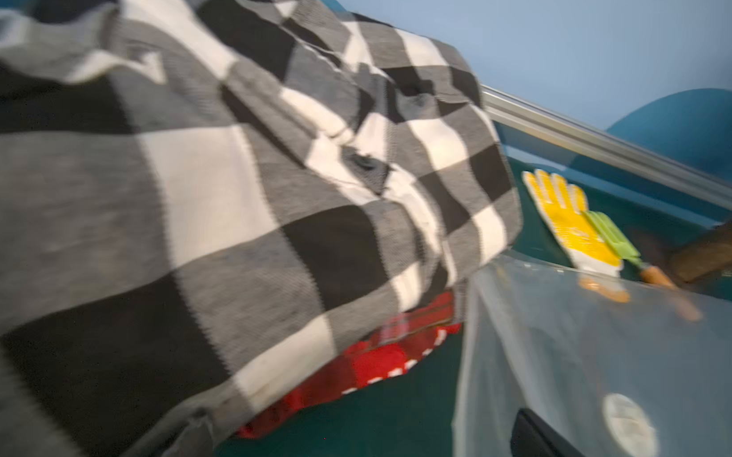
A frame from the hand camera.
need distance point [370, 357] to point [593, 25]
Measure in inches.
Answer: 18.1 in
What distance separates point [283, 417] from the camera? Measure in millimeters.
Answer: 187 mm
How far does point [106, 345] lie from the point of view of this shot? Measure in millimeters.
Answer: 78 mm
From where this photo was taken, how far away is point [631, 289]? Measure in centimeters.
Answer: 37.3 cm
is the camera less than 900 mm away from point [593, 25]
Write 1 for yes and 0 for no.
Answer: 1
